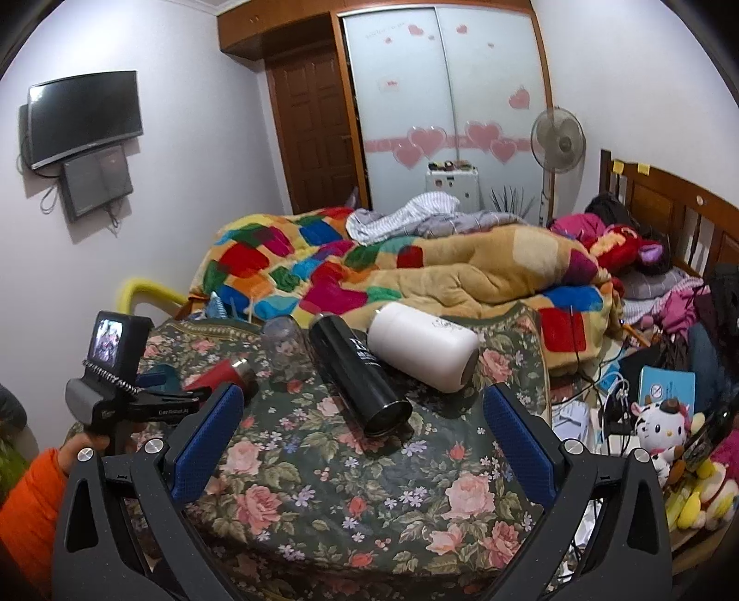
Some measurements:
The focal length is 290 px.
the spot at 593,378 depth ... 0.49 m
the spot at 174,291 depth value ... 1.47 m
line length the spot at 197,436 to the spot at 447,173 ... 1.89 m
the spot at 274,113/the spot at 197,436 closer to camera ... the spot at 197,436
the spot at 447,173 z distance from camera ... 1.63 m
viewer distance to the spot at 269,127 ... 2.45 m
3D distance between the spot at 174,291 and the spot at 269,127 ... 2.03 m
